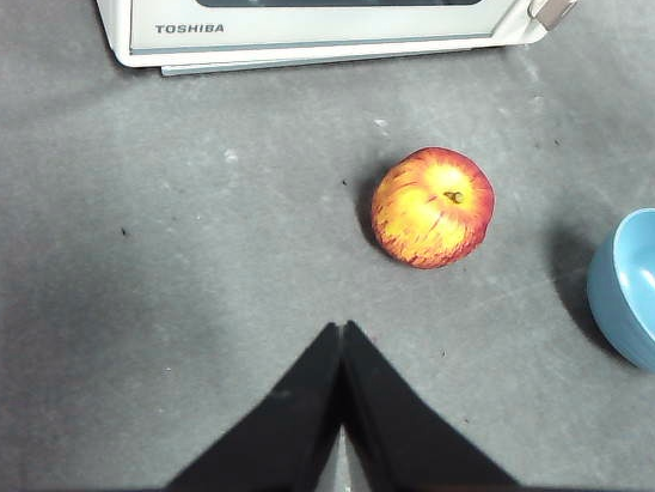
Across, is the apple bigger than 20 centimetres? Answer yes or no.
no
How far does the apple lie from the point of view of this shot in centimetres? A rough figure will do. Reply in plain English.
Somewhere near 33 centimetres.
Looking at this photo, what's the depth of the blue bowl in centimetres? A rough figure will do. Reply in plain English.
43 centimetres.
